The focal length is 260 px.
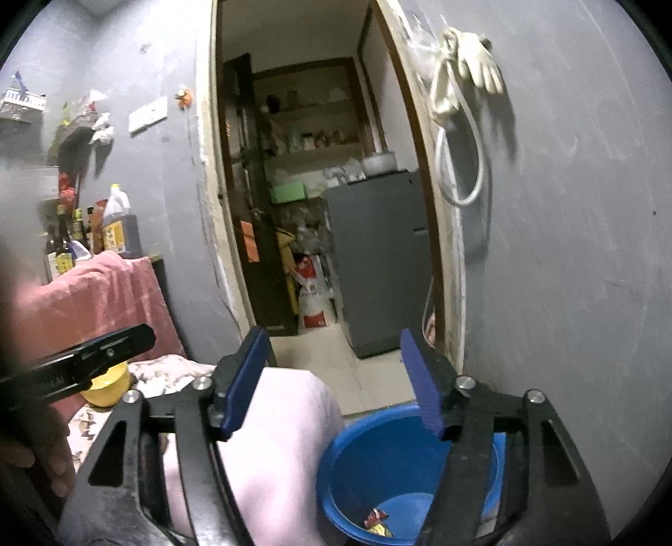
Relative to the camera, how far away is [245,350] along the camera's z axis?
9.8cm

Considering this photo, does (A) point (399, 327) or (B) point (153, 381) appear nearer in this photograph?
(B) point (153, 381)

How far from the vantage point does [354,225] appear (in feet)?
3.618

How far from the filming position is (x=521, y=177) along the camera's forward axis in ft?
1.643

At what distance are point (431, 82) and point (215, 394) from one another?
0.882 meters

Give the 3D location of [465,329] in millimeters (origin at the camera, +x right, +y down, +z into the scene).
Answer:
(488, 226, 826)

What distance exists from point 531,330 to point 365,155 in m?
1.714

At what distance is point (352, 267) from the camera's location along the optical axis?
1.137 m

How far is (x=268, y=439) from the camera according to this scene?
9.98 inches

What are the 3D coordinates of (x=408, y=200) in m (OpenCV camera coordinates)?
(0.352, -0.305, 1.114)

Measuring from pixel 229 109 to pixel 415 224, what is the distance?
4.547 ft

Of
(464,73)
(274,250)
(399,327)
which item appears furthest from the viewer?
(274,250)

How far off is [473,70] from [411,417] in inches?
29.62

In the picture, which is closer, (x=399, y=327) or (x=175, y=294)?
(x=175, y=294)

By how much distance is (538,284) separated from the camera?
1.675 feet

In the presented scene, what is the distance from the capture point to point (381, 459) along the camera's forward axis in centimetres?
37.8

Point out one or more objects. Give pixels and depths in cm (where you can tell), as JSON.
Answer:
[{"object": "crumpled wrapper", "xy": [377, 522]}, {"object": "matt grey wall", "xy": [567, 252]}, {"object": "glossy blue plastic bucket", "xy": [403, 471], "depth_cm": 38.6}]

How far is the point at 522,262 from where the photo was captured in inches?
22.46
